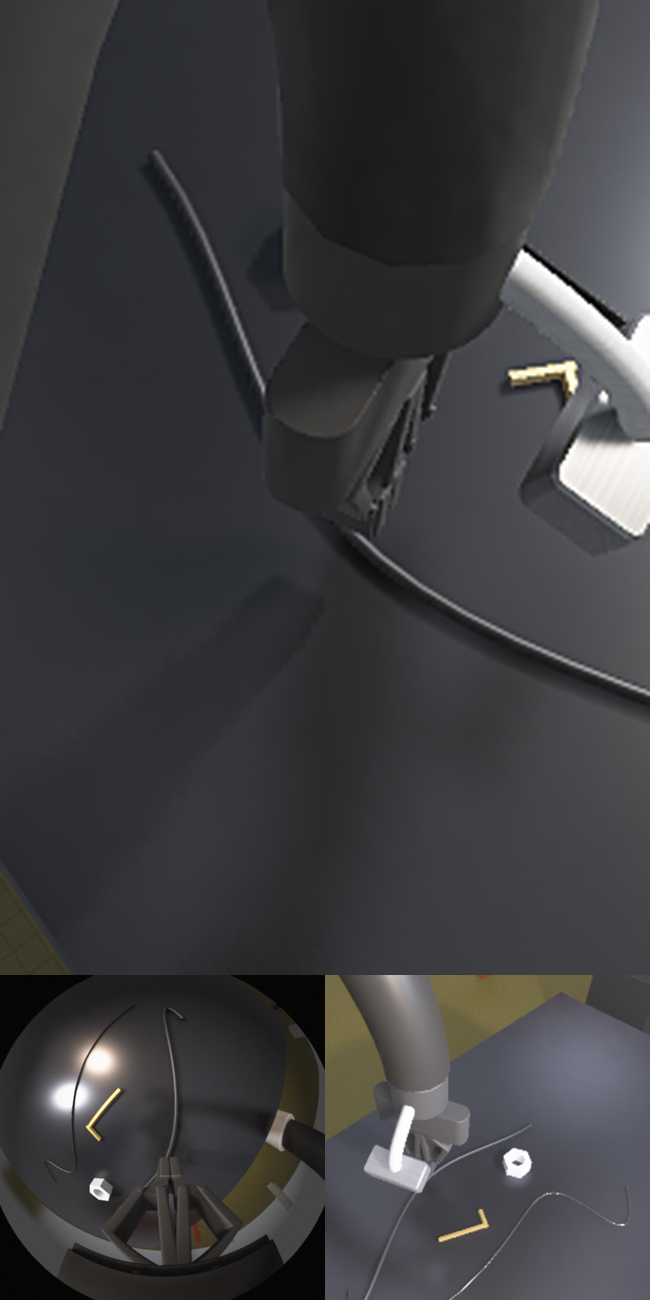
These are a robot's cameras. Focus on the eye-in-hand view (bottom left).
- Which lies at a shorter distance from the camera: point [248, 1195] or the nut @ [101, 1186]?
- The nut @ [101, 1186]
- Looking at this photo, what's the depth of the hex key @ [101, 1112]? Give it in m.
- Approximately 0.120 metres
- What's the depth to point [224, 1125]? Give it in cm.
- Approximately 13.7 centimetres
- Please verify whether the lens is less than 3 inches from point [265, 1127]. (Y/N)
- N
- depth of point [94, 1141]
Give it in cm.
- Approximately 14.0 centimetres
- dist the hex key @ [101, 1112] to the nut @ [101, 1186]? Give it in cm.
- Approximately 12.0 centimetres
